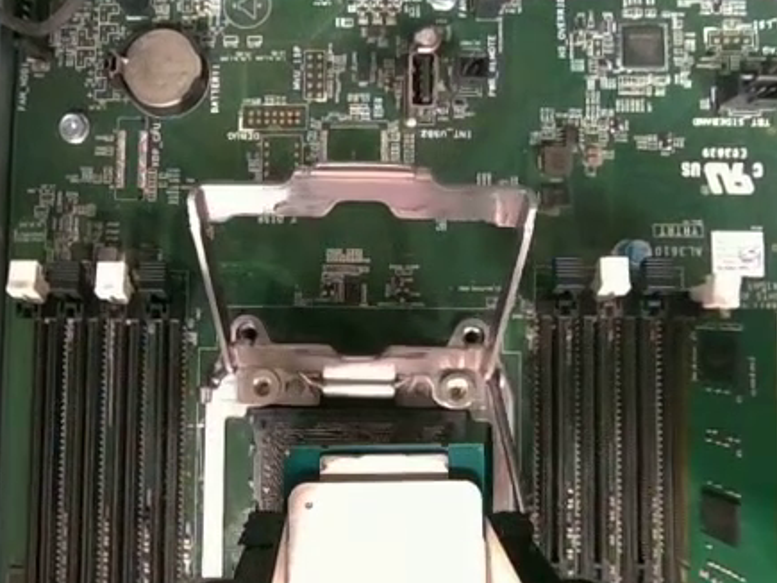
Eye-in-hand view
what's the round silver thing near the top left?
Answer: a coin cell battery
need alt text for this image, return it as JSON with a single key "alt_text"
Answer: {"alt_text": "Top-down view of a processor held above an open socket, with memory slots on both sides"}
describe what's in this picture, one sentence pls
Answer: A gripper holds a CPU near an open socket with its metal retention frame raised, on a green circuit board with banks of memory slots to the left and right.
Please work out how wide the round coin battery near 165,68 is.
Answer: 24 mm
